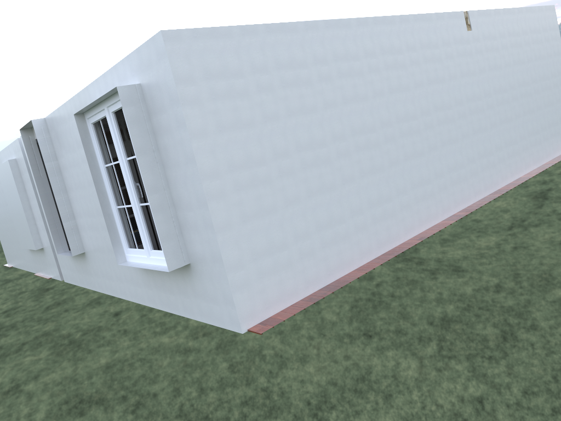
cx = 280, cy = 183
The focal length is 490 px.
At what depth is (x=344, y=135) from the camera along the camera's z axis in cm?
593

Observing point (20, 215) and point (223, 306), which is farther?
point (20, 215)

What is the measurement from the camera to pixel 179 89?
15.0 feet

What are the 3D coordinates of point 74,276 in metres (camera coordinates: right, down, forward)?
(-3.87, 1.74, 9.11)

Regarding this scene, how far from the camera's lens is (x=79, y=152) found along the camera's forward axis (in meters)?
7.10

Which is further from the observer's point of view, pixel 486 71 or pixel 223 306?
pixel 486 71

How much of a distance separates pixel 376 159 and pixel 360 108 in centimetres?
68

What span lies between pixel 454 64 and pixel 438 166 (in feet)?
5.70

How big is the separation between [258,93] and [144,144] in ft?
4.31

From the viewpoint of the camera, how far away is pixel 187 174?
481 centimetres

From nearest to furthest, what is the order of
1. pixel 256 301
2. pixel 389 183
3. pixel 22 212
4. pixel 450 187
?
pixel 256 301 → pixel 389 183 → pixel 450 187 → pixel 22 212

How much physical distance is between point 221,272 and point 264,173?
1119 mm

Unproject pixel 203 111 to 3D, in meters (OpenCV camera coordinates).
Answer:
(-0.75, -0.70, 4.72)

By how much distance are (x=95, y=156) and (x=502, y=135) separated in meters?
6.60

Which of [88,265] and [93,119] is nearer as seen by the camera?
[93,119]

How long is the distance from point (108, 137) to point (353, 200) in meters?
11.3

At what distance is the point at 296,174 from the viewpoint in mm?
5391

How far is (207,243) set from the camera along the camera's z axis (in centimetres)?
486

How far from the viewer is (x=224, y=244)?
187 inches

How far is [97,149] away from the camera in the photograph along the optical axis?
20.3 ft

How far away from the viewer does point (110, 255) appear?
23.7ft

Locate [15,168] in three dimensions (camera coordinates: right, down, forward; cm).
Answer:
(-560, -31, 1023)

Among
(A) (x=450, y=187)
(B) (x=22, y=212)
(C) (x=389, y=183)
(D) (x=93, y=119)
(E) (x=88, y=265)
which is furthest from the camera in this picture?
(B) (x=22, y=212)
